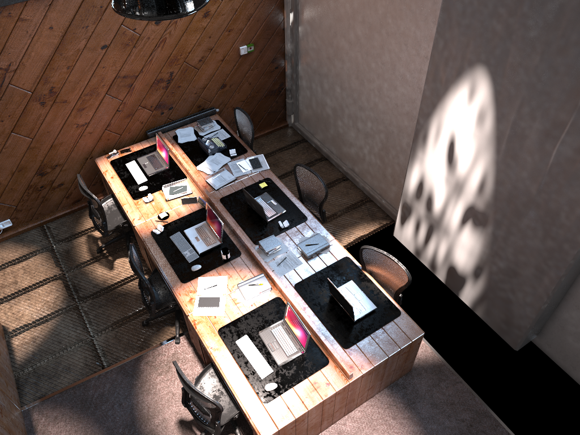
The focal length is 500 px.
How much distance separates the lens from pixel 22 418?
4.78 m

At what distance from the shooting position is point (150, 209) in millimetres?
5703

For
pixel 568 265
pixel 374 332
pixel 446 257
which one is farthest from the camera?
pixel 446 257

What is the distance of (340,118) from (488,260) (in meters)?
2.84

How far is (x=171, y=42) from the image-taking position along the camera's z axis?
6.06 meters

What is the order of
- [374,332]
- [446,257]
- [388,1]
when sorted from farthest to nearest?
[446,257] → [388,1] → [374,332]

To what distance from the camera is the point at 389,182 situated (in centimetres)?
639

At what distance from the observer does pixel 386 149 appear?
617 centimetres

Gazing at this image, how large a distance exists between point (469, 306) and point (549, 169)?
6.79ft

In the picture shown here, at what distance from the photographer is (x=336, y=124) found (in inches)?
272

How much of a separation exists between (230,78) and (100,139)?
6.21 ft

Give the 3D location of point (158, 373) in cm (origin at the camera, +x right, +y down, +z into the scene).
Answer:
(-134, 159, 513)

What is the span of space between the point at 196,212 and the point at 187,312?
4.29ft

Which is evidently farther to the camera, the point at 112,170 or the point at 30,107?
the point at 112,170

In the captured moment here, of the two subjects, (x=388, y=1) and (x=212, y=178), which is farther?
(x=212, y=178)

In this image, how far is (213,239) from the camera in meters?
5.32

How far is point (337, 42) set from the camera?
6.12 m

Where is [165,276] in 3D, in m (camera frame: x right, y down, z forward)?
(-1.25, 0.59, 5.06)

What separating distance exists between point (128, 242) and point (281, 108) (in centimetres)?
311

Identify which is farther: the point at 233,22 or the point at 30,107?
the point at 233,22

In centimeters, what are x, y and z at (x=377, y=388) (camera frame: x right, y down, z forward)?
(84, 164, 483)

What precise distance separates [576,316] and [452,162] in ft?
6.03

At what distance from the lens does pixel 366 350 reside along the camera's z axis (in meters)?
4.47
